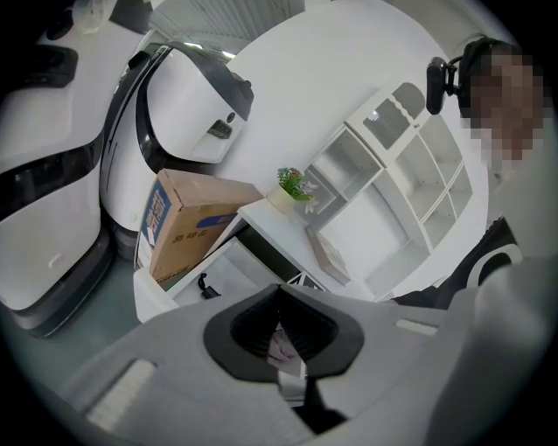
Estimate the camera's range to the point at 227,227.
A. 20.0 centimeters
B. 36.3 centimeters
Answer:
B. 36.3 centimeters
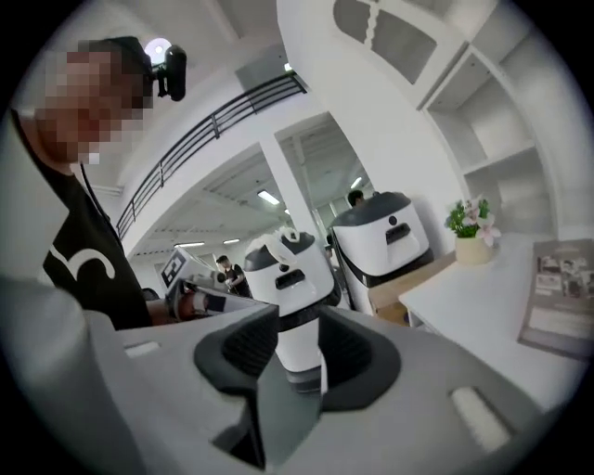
Estimate the camera's range to the point at 323,157.
A. 614.8 centimeters
B. 1245.2 centimeters
C. 303.5 centimeters
Answer:
C. 303.5 centimeters
